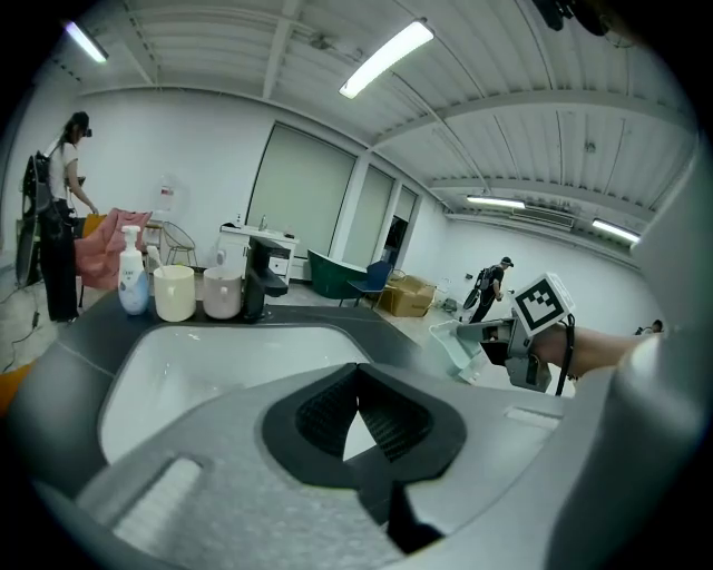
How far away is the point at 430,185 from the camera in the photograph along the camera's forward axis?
3419mm

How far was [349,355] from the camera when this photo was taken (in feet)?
1.147

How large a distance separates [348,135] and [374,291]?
2.615 m

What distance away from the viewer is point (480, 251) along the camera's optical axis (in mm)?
3781

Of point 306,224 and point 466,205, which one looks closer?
point 306,224

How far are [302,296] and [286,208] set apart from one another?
1469 mm

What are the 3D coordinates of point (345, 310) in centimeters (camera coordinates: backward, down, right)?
(-54.9, 8.7, -3.5)

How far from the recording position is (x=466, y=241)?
411.1 cm

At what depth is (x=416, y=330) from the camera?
2416 mm

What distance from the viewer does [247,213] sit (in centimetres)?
220.4

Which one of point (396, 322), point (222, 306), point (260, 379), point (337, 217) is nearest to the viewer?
point (260, 379)

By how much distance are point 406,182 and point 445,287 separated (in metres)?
2.830

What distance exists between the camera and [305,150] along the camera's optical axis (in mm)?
2302

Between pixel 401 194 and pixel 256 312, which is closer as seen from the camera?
pixel 256 312

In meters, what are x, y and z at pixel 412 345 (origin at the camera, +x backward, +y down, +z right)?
(-0.436, 0.172, 0.156)

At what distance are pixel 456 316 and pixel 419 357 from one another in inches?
159.82

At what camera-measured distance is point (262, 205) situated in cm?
228.4

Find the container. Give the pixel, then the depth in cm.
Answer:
[455,341], 26.9 cm
